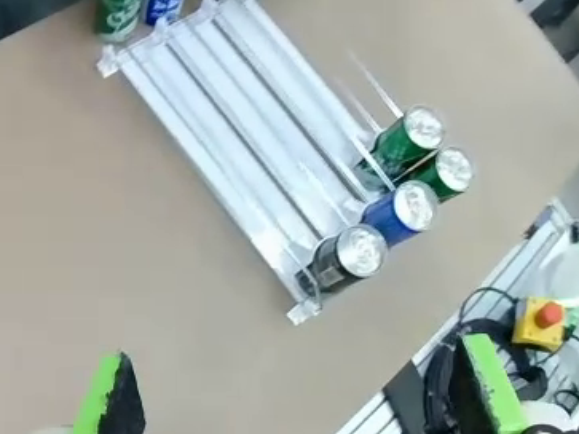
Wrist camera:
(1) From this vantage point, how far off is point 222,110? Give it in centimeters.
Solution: 67.7 cm.
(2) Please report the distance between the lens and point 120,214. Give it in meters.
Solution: 0.607 m.
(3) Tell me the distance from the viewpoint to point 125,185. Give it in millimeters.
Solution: 617 mm.
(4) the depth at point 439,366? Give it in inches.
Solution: 33.3 in.
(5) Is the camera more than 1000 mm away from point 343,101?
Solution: No.
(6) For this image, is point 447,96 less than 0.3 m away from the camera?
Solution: No.
